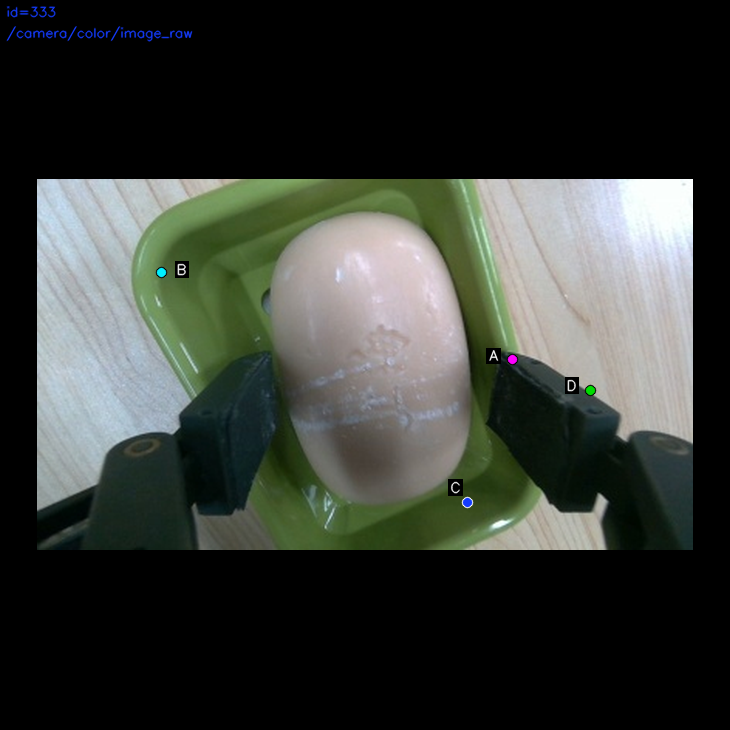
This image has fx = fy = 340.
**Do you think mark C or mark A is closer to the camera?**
mark A

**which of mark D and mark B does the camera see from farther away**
mark D

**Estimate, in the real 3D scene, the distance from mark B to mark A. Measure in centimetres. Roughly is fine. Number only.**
9

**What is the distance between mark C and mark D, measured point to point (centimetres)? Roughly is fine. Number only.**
8

